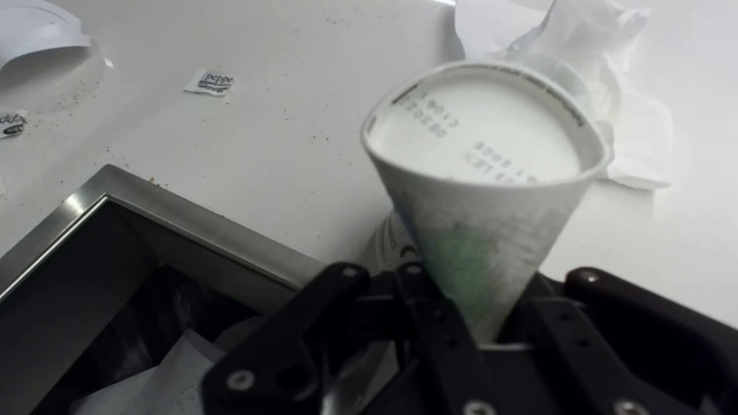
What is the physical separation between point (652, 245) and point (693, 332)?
14.8 centimetres

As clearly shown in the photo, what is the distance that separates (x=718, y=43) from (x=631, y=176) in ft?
0.623

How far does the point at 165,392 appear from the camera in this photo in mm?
330

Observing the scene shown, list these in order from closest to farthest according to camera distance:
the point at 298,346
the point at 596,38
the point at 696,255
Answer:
the point at 298,346
the point at 696,255
the point at 596,38

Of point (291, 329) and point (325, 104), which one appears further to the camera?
point (325, 104)

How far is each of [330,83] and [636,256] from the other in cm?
21.1

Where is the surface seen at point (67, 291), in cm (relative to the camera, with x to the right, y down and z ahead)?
(-16.3, 4.5, 22.7)

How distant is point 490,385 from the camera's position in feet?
0.244

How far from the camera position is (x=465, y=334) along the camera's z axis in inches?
3.60

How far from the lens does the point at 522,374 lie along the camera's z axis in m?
0.088

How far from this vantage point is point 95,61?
0.963 ft

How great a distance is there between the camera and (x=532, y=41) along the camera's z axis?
0.891 feet

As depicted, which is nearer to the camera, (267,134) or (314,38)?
(267,134)

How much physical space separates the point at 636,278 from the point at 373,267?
13.3 centimetres

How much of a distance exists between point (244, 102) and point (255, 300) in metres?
0.127

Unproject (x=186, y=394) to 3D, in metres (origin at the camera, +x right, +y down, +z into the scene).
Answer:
(-0.139, 0.139, 0.316)

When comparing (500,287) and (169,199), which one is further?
(169,199)

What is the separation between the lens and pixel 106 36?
31.0 centimetres

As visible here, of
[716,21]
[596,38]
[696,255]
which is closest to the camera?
[696,255]

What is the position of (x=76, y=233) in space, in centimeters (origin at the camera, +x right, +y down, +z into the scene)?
(-15.2, 1.3, 21.9)

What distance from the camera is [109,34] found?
0.312 meters

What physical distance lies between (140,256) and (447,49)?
0.835ft

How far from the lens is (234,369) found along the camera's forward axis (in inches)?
3.42
